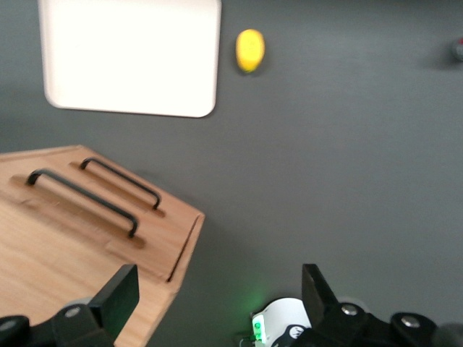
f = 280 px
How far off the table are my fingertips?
51.7 centimeters
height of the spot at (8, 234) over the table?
33.6 centimeters
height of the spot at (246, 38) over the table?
3.7 centimeters
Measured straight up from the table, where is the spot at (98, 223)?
27.4 centimeters
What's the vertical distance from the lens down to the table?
65.8 centimeters
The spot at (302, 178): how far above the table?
0.0 centimeters
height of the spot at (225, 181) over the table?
0.0 centimeters
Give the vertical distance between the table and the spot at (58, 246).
33.5 centimeters
